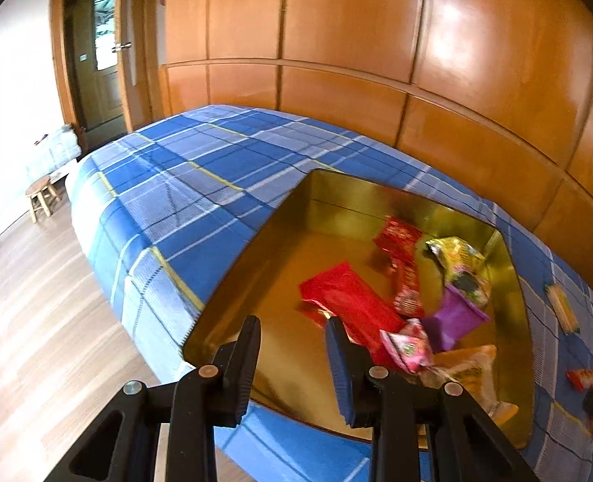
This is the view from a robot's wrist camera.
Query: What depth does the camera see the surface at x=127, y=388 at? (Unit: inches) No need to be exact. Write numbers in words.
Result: two inches
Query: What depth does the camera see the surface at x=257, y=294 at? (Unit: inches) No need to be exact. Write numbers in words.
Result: nine inches
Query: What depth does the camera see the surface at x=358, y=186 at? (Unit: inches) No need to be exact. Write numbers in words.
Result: twelve inches
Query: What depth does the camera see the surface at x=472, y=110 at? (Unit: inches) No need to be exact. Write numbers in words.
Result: fifteen inches
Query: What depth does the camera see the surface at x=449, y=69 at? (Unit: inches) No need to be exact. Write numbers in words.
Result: fourteen inches
